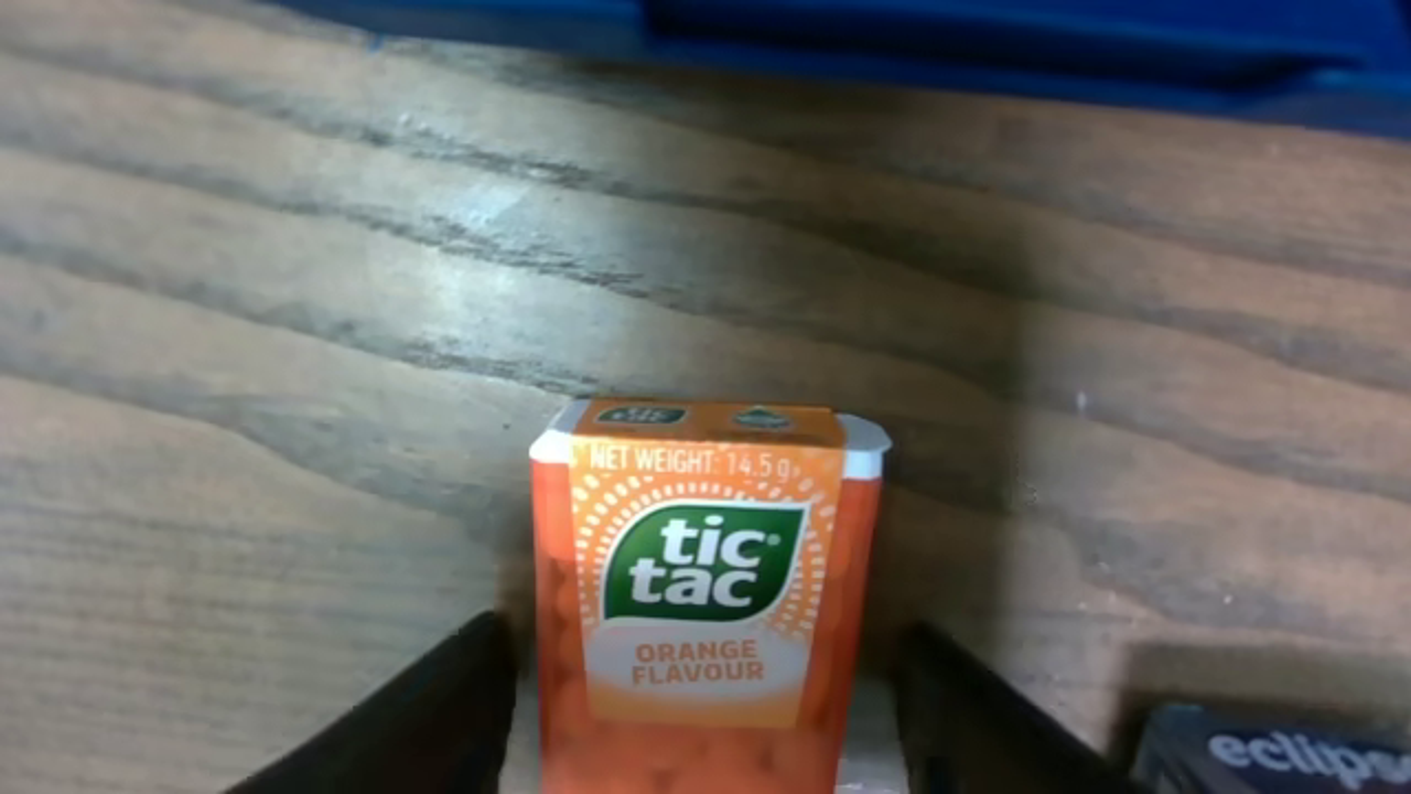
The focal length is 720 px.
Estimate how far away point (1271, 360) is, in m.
0.09
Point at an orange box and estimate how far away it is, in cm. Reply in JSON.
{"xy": [702, 497], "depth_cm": 7.4}
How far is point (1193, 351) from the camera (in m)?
0.09
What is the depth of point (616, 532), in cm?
7.5
